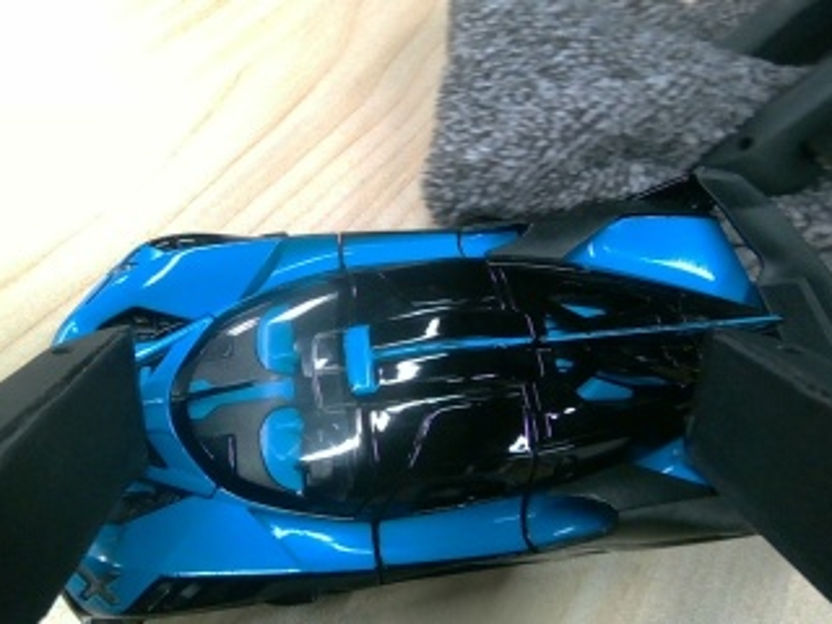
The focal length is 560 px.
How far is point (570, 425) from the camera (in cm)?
8.7
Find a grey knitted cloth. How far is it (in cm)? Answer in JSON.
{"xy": [594, 92], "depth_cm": 11.3}
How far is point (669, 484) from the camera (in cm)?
8.5
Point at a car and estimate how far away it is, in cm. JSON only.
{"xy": [417, 388], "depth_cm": 8.5}
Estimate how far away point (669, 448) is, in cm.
8.8
